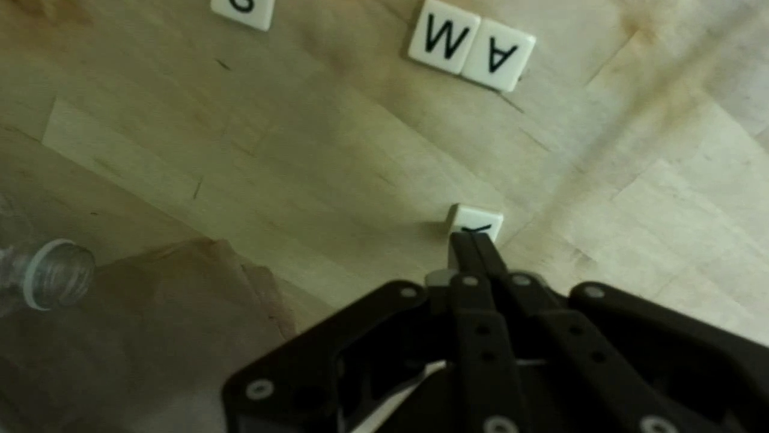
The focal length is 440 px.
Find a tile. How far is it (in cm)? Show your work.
Location: (447, 24)
Edges: (416, 26), (471, 46)
Size in the image = √((471 − 416)² + (46 − 26)²) = 59 px
Actual size ≈ 1.9 cm
Distance = focal length × actual size ÷ size in the image = 440 × 1.9 ÷ 59 = 14.2 cm
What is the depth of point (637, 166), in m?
0.164
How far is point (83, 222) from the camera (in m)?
0.193
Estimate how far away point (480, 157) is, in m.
0.167
